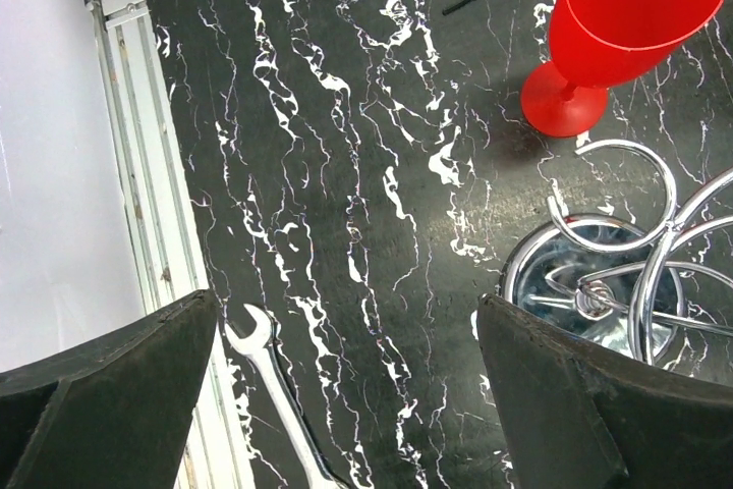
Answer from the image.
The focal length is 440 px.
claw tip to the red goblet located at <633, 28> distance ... 11.8 in.
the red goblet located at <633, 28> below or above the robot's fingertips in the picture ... Above.
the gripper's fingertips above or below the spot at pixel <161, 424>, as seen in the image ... Above.
